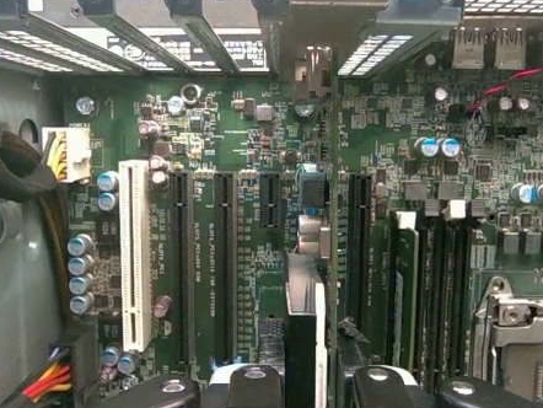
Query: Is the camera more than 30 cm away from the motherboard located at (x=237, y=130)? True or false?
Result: false
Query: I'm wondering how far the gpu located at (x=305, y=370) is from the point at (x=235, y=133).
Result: around 12.7 cm
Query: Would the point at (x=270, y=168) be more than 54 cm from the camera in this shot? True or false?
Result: false
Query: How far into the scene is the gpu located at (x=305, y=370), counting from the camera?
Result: around 12.2 cm
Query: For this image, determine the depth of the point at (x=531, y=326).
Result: around 22.4 cm
